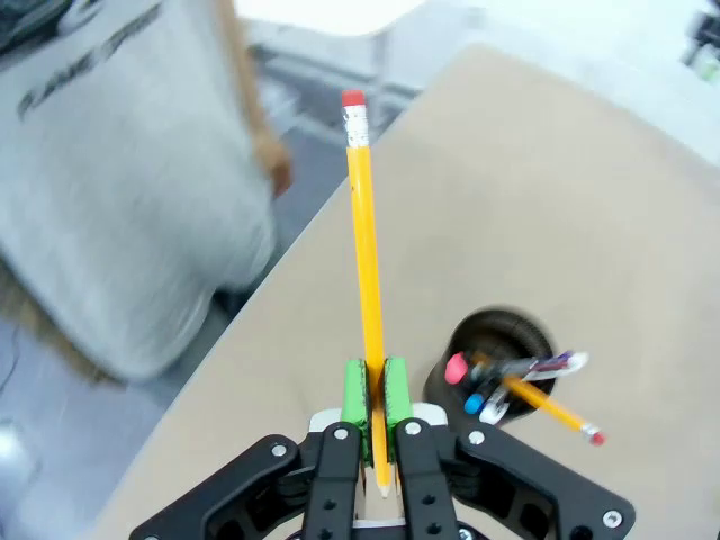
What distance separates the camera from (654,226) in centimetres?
44.9

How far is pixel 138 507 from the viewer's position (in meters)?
0.282

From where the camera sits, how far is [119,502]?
281mm

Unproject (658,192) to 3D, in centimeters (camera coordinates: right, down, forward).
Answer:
(44.6, -12.3, 48.3)

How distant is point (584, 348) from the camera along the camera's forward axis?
1.201 feet

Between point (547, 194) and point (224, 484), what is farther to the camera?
point (547, 194)

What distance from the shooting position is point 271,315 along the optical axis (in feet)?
1.251

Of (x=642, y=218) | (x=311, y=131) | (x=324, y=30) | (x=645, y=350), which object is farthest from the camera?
(x=311, y=131)

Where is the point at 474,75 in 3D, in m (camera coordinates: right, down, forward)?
(0.187, -0.325, 0.592)

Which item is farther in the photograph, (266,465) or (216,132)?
(216,132)

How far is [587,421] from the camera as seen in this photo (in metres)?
0.328

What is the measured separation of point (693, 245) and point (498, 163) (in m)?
0.316

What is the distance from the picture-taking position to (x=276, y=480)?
0.091m

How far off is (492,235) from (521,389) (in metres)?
0.223

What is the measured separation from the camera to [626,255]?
42.4cm

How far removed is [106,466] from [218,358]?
1.143m

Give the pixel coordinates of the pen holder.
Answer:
(501, 354)

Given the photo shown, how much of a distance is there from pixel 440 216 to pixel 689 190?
452mm
